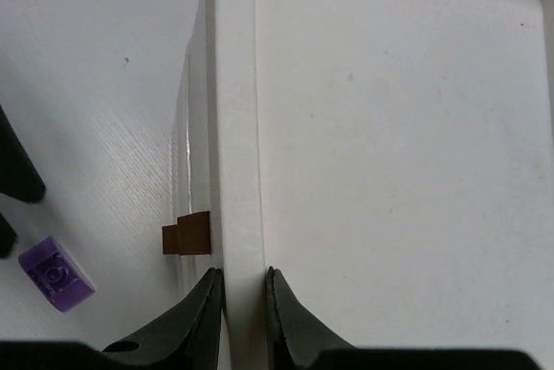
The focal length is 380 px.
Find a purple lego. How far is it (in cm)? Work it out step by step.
Location: (56, 277)
Edges: (33, 247), (77, 303)
Size in the image = sqrt((77 - 33)**2 + (303 - 247)**2) = 71 px
Actual size ~ 6.1 cm
Distance = focal length * actual size / size in the image = 380 * 6.1 / 71 = 32.6 cm
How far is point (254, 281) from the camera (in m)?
0.14
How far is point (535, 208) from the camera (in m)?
0.21
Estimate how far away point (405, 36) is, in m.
0.19
